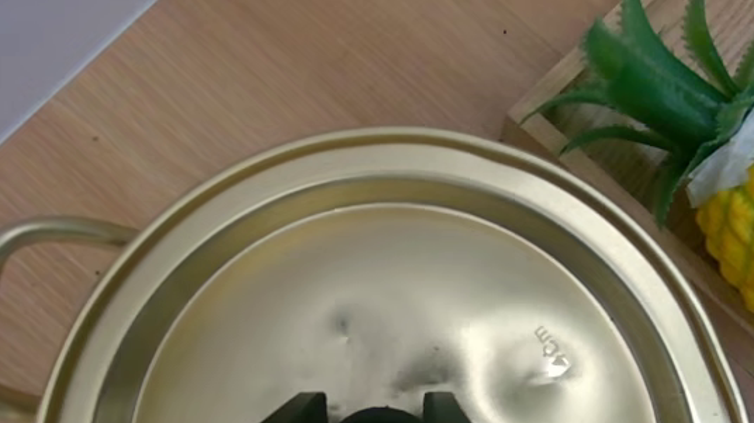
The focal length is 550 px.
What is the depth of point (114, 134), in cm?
22.1
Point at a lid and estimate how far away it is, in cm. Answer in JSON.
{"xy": [383, 266], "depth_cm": 14.1}
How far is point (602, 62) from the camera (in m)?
0.148
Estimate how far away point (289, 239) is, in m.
0.143
